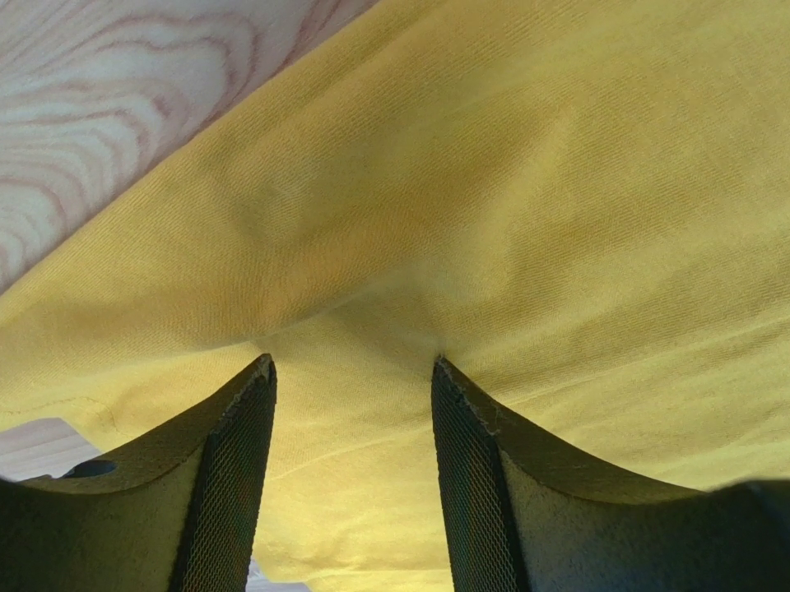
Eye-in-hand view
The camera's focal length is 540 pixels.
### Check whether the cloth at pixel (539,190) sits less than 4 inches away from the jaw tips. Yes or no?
yes

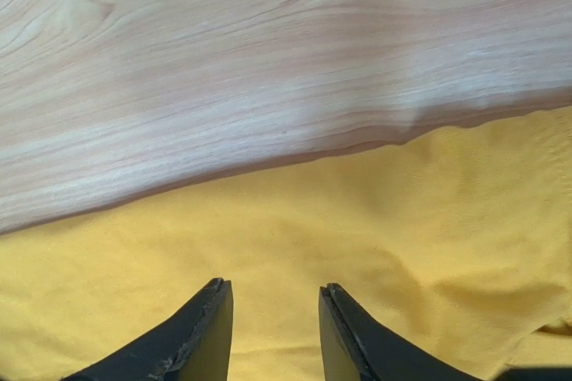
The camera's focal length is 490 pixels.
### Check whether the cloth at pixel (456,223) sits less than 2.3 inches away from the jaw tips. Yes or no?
no

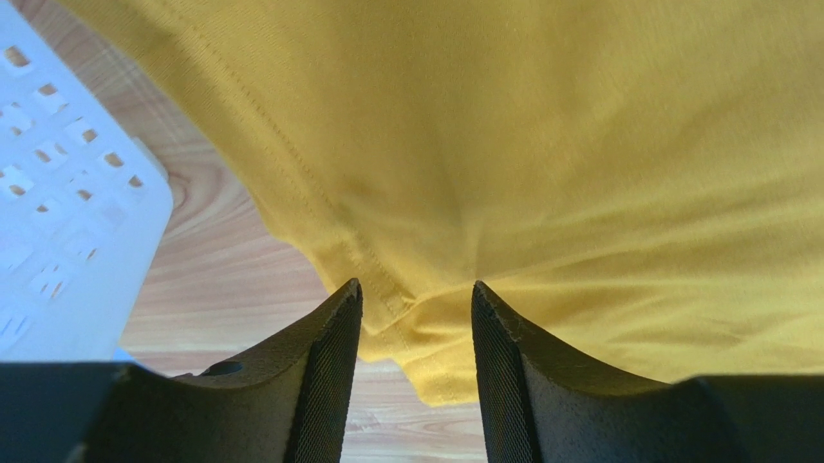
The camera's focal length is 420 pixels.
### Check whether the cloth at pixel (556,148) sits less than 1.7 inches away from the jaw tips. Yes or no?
no

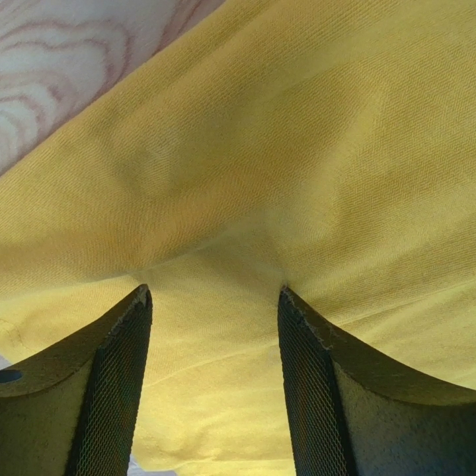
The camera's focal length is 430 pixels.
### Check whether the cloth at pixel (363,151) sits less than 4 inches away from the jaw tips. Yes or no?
yes

